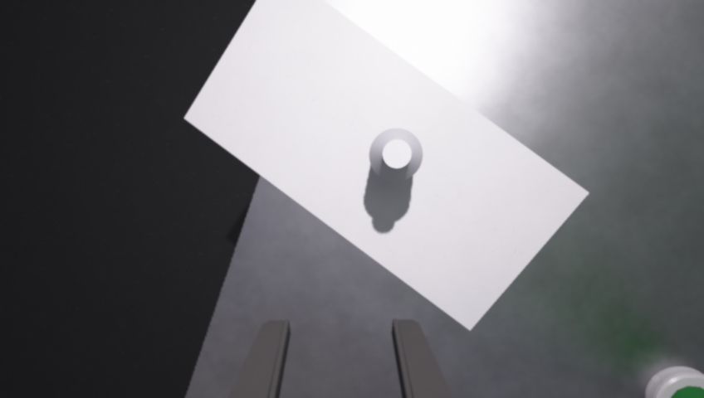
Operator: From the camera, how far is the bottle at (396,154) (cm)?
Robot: Approximately 34.4 cm.
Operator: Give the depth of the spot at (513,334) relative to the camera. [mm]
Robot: About 493 mm from the camera.
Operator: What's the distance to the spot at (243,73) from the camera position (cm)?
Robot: The spot at (243,73) sits about 49.3 cm away.
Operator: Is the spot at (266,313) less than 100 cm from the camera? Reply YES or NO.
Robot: YES
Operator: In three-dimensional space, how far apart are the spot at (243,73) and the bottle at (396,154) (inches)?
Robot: Close to 11.6 in.
